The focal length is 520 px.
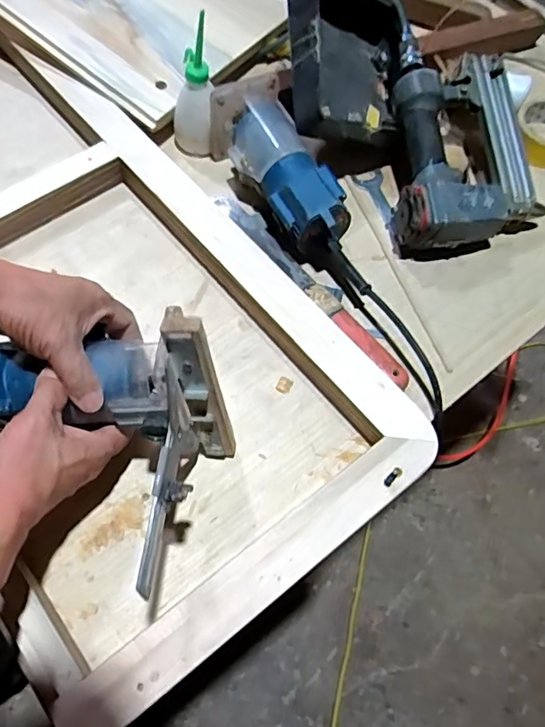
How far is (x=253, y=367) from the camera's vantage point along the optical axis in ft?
1.72

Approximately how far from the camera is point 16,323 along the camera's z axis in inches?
14.34

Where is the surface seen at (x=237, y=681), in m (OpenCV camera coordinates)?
(-0.076, 0.666, 1.047)

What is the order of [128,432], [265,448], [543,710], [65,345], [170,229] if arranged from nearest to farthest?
[65,345], [128,432], [265,448], [170,229], [543,710]

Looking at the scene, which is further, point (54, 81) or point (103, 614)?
point (54, 81)

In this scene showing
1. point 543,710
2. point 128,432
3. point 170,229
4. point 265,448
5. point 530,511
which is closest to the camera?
point 128,432

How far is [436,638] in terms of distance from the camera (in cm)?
111.1

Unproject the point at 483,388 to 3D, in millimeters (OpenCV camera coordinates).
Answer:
(518, 67, 1342)

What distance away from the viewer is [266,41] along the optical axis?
729 millimetres

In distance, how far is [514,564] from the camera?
3.896 feet

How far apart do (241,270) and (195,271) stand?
0.07 metres

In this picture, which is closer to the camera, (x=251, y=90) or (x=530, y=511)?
(x=251, y=90)

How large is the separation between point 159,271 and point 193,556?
30.4 centimetres

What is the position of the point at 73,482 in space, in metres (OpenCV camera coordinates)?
(-0.149, 0.089, 0.372)

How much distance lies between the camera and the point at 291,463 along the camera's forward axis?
1.579 ft

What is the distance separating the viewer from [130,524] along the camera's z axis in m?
0.44

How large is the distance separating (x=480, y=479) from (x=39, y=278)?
117.5 centimetres

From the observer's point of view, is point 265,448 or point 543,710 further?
point 543,710

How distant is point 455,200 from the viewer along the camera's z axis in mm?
566

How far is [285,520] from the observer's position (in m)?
0.42

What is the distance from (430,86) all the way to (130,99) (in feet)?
1.11

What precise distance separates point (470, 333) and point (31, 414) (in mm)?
426

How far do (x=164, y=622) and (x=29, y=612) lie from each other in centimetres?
10.4
